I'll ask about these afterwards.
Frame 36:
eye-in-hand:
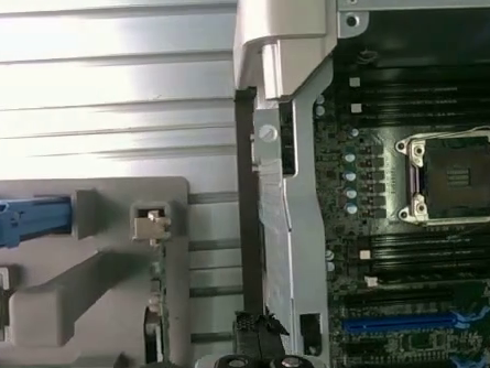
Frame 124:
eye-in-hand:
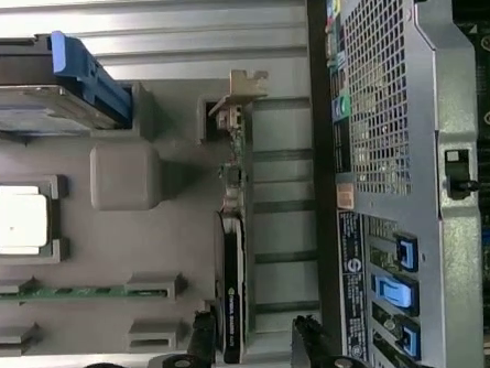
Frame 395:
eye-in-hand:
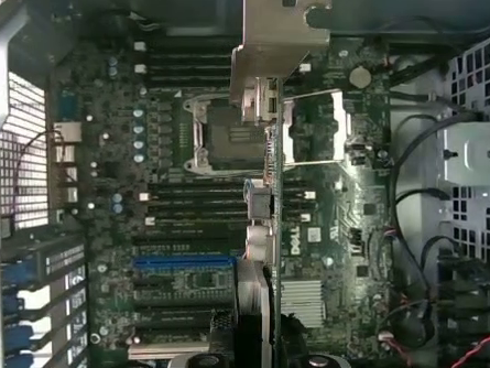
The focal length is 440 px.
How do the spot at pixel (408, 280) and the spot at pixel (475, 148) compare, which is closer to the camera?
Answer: spot at pixel (475, 148)
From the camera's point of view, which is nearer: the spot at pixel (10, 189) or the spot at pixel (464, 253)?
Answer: spot at pixel (10, 189)
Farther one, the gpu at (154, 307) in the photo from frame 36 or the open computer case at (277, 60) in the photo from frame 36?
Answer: gpu
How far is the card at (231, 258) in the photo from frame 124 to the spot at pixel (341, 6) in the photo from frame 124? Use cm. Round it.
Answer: 18
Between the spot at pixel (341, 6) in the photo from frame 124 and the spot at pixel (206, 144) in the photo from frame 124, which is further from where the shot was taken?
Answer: spot at pixel (206, 144) in the photo from frame 124
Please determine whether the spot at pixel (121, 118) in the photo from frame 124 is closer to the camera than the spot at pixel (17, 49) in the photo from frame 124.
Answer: no
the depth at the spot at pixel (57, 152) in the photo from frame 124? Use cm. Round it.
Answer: 32
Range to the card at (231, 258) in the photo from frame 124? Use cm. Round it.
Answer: 26
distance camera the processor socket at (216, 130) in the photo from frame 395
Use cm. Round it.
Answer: 40
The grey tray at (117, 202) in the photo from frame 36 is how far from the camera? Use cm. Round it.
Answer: 36
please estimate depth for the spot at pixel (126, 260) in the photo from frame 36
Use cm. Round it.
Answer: 36
